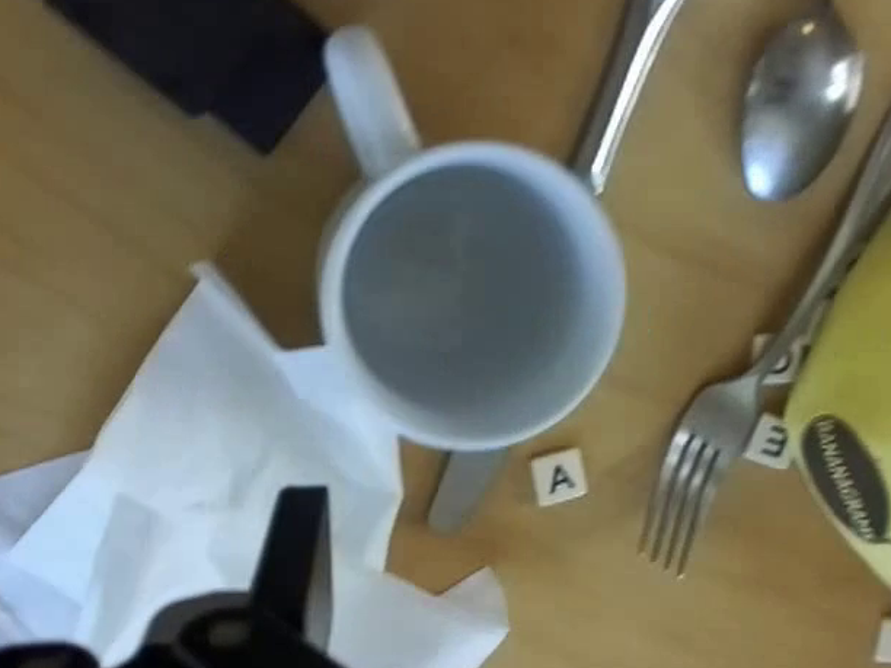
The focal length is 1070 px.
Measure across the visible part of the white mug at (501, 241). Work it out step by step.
True size ~ 7.8 cm
Edge pixels: (325, 236), (619, 245)
Apparent size = sqrt((619 - 325)**2 + (245 - 236)**2) = 294 px
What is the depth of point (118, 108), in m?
0.354
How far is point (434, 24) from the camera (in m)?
0.363
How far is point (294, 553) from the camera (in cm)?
13.5
